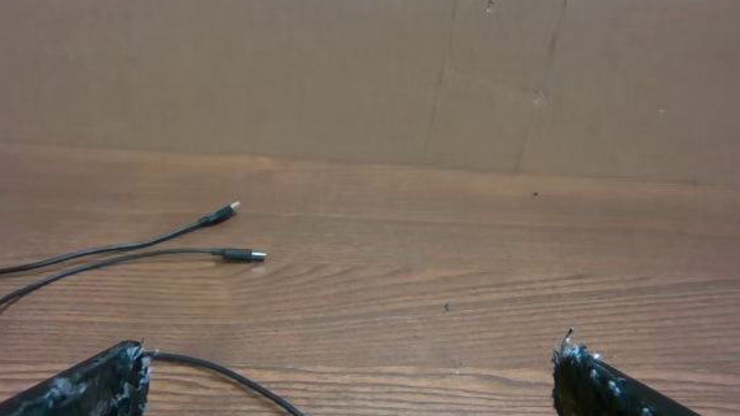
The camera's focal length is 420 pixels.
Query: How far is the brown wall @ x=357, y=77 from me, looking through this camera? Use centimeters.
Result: Looks like 57.6 cm.
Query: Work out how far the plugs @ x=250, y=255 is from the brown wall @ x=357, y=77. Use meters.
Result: They're about 0.304 m apart.
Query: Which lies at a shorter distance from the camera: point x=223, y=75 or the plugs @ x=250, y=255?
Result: The plugs @ x=250, y=255 sits closer.
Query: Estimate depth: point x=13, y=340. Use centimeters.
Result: Estimated at 28.7 cm.
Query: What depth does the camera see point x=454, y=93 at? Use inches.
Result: Depth: 23.6 in.
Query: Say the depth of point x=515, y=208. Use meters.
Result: The camera is 0.553 m from point x=515, y=208.
